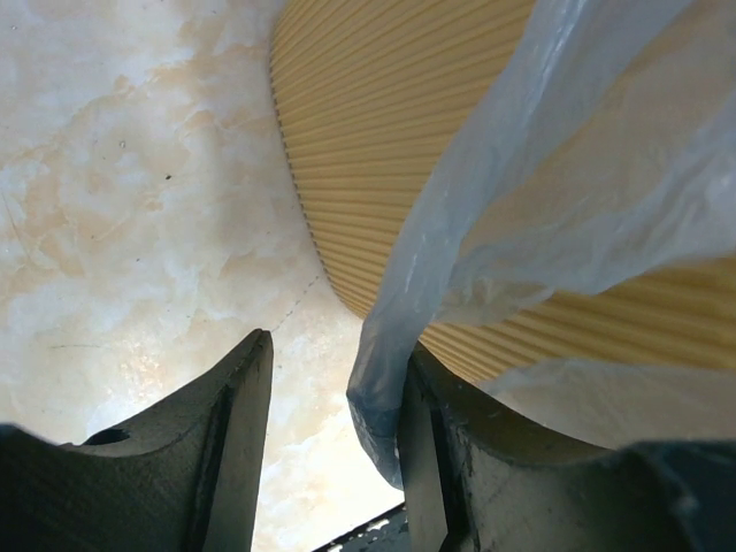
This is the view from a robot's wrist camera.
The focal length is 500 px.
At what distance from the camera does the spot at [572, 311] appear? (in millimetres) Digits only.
128

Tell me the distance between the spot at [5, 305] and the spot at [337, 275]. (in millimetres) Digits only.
147

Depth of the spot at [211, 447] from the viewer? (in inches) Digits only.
2.9

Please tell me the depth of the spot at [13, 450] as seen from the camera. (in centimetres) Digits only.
3.3

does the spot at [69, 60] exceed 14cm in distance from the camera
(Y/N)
Y

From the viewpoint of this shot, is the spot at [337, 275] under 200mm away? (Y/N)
N

